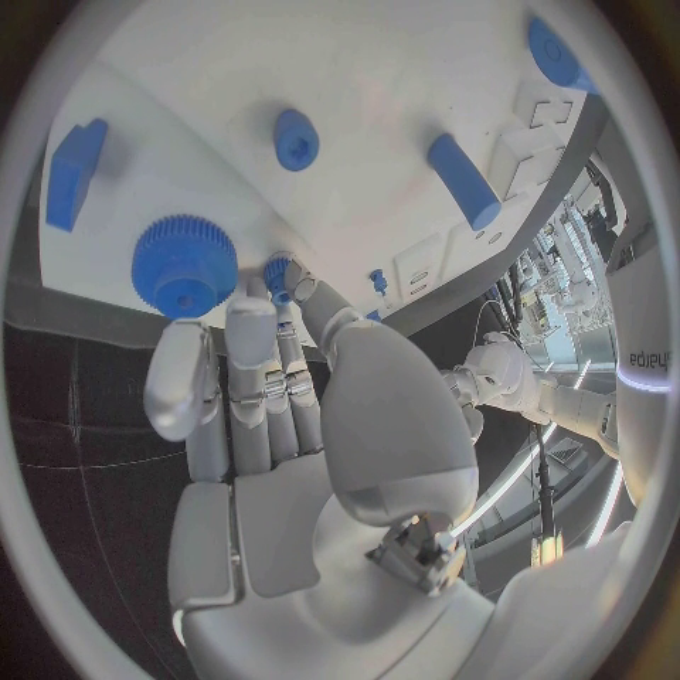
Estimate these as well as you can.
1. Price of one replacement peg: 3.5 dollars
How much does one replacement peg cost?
One replacement peg costs 3.5 dollars.
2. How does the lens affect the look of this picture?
The wide-angle lens bends the scene in a fisheye style, with a rounded frame around the edges.
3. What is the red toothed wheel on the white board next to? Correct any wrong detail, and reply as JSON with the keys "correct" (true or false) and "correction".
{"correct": false, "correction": "The toothed wheel is blue, not red, and it is next to the robot's fingers."}
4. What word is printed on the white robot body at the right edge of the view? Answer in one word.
sharpa
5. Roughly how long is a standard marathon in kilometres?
About 42 kilometres
6. Depth of the blue peg at (293, 140) from the viewer? Give it in m. A rough figure will do. Answer in a sentence.
The depth is 0.04 m.
